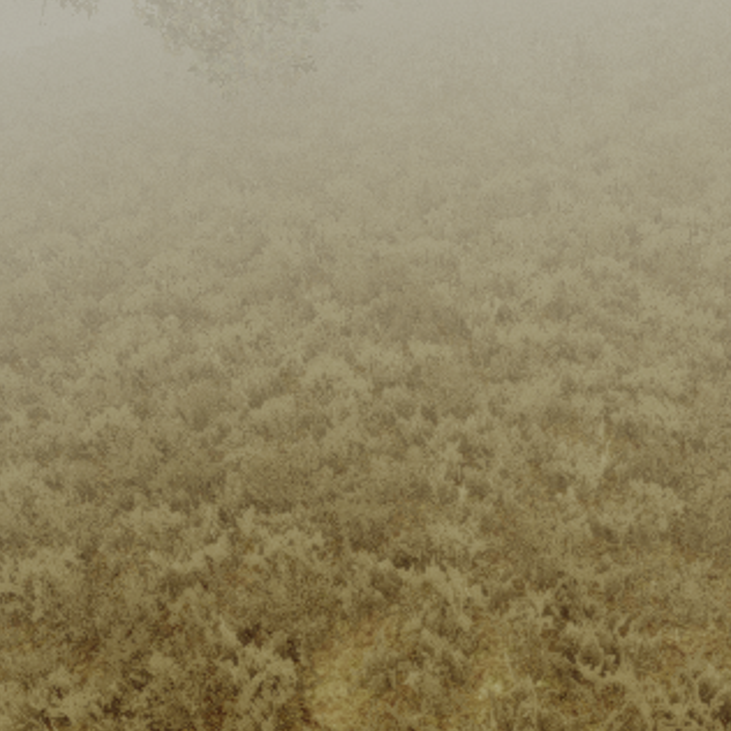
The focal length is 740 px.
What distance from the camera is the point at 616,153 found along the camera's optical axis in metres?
11.5

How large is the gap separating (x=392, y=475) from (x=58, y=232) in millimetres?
8982

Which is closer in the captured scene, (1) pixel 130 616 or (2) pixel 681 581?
(2) pixel 681 581

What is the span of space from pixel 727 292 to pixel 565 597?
4.67 meters

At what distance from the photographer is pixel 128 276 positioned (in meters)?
11.0

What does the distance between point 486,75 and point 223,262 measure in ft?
27.9

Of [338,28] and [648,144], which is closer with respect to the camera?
[648,144]

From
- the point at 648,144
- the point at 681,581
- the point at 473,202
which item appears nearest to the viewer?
the point at 681,581

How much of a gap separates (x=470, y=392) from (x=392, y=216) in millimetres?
4727

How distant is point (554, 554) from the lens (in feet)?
16.6

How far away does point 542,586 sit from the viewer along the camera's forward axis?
5421 millimetres

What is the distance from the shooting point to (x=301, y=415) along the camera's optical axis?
7.44m

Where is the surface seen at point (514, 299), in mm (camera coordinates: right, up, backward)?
(1615, 658, -8344)

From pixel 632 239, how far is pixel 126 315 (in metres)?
6.80

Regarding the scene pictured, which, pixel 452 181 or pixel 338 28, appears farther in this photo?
pixel 338 28

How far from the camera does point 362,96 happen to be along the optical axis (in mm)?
16867

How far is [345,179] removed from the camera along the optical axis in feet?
40.3

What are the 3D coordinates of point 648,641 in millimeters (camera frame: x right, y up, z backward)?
(1824, -1796, -4623)

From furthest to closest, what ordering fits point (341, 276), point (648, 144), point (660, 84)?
point (660, 84), point (648, 144), point (341, 276)

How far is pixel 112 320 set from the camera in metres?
10.0

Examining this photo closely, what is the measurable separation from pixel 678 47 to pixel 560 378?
36.7 feet
